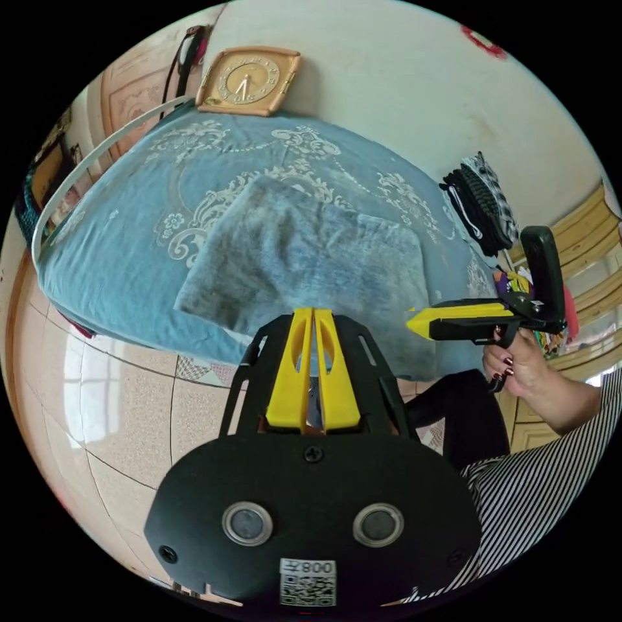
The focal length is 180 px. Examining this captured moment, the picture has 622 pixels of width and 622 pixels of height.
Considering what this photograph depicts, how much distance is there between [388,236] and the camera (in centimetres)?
42.2

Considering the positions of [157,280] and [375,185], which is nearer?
[157,280]

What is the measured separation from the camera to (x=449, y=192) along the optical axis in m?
0.76

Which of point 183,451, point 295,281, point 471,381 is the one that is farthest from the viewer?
point 183,451

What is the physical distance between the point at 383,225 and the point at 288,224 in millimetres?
266

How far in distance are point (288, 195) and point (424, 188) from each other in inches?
34.66

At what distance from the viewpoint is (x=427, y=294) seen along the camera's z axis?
423mm

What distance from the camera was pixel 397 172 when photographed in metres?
0.66

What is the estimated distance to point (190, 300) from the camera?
0.19 metres

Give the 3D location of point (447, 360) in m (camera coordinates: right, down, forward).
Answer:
(0.341, 0.110, 0.380)

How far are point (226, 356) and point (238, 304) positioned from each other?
0.366 feet

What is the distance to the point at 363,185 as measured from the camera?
52.4 centimetres

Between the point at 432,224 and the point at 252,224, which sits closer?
the point at 252,224

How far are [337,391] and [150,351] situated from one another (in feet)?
3.64

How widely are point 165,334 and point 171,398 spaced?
30.42 inches

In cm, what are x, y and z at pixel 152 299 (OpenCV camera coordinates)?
(-28.3, -3.2, 24.7)

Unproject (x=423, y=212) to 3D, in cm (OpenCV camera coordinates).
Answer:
(47.5, -44.9, 62.0)

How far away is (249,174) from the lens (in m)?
0.39

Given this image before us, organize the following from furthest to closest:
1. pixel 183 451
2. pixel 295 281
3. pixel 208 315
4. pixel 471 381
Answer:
1. pixel 183 451
2. pixel 471 381
3. pixel 295 281
4. pixel 208 315

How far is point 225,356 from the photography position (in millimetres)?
284

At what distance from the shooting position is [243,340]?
0.923 ft

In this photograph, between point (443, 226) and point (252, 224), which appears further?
point (443, 226)

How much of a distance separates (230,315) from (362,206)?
1.623 feet
